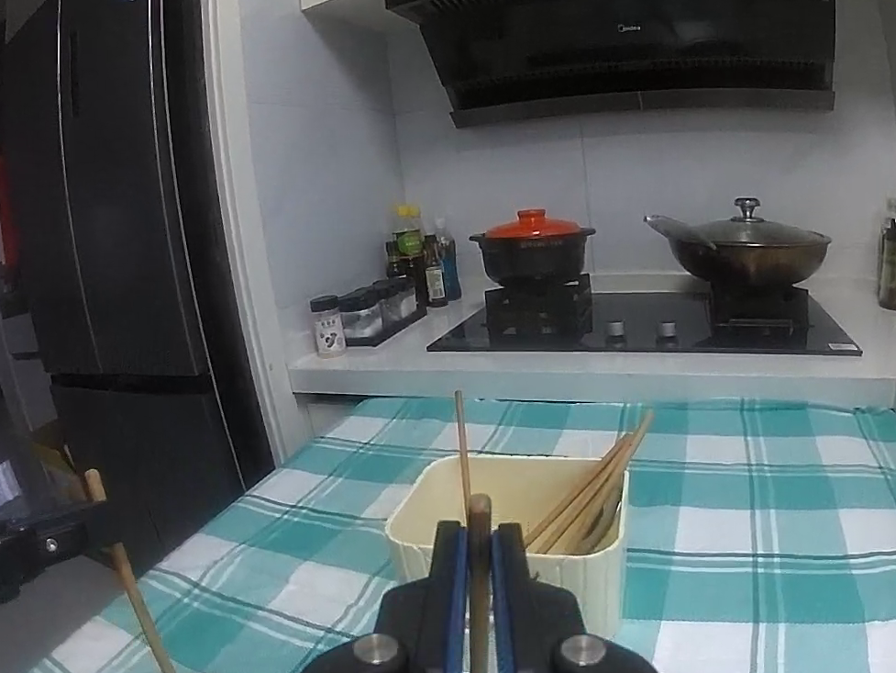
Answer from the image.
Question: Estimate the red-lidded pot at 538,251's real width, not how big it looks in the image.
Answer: 19.8cm

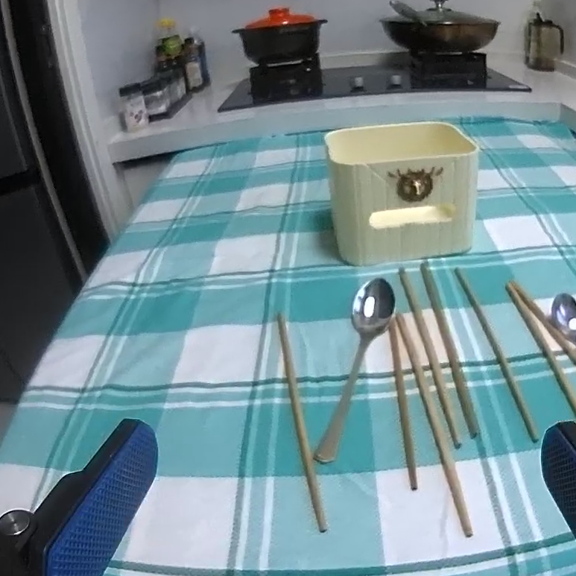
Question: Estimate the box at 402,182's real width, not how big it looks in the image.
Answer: 15.7cm

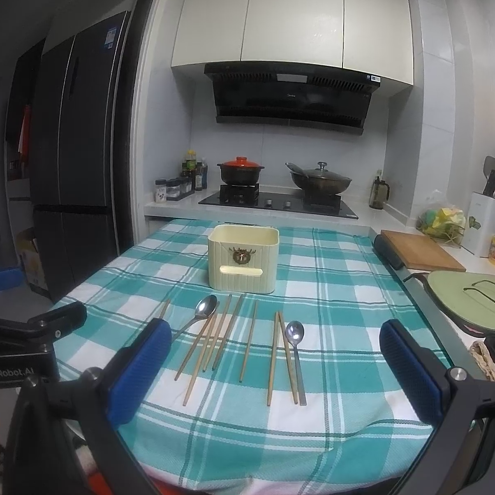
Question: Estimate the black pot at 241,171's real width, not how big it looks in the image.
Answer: 20.0cm

